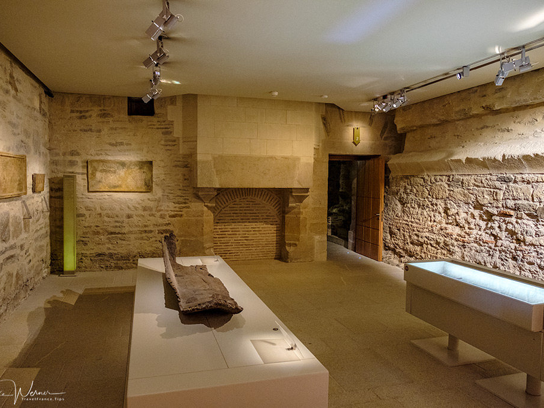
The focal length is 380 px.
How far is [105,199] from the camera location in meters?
6.28

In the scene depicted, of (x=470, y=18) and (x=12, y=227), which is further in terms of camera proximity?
(x=12, y=227)

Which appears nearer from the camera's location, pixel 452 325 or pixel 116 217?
pixel 452 325

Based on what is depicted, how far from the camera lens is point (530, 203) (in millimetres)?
4644

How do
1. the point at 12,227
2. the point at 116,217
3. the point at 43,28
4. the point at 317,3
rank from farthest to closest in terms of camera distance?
the point at 116,217, the point at 12,227, the point at 43,28, the point at 317,3

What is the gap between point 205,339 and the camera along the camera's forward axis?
7.33 ft

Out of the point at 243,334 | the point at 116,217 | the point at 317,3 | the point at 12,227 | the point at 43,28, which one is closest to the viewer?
the point at 243,334

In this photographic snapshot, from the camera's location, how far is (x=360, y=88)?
5.67m

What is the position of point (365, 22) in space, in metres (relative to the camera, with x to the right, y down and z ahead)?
(0.82, -1.59, 3.33)

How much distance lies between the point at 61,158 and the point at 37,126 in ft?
2.81

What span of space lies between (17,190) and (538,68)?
248 inches

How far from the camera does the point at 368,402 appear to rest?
8.72 ft

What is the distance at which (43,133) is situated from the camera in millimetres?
5655

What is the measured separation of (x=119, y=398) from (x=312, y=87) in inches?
181

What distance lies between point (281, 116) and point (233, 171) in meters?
1.29

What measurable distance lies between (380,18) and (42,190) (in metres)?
5.05

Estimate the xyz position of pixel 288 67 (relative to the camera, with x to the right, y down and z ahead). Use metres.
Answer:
(0.20, -1.68, 4.67)

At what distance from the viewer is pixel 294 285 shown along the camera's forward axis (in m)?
5.57

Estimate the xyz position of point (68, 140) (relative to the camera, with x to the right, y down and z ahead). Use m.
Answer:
(-3.28, -1.03, 6.09)

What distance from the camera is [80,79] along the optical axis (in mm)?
5212

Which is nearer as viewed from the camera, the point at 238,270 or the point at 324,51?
the point at 324,51

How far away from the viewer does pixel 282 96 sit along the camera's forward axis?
6279 mm

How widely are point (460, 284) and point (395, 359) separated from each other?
89cm
